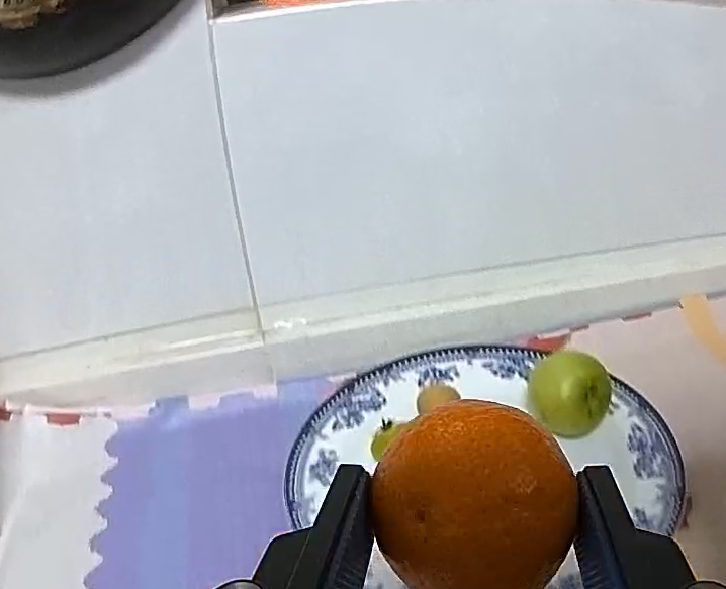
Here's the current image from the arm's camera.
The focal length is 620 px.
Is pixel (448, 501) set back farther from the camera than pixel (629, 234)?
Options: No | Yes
No

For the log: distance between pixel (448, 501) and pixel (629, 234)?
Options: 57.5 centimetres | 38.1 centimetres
38.1 centimetres

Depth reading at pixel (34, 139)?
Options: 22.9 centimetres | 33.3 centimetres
33.3 centimetres

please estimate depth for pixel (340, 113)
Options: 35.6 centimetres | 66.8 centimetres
35.6 centimetres

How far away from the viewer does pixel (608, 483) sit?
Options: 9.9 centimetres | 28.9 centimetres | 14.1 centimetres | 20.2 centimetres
9.9 centimetres

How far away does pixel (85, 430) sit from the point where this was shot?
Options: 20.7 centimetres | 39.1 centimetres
39.1 centimetres

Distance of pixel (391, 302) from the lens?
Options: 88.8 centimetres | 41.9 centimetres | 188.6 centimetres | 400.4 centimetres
41.9 centimetres

